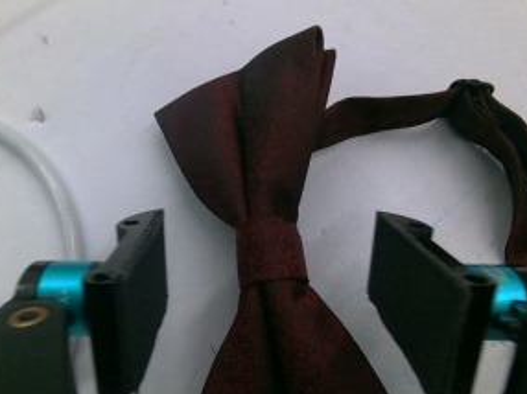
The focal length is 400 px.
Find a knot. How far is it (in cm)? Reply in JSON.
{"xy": [269, 247], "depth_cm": 8.3}
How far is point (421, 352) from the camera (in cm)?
7.5
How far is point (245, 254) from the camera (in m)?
0.08
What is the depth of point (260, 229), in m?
0.09
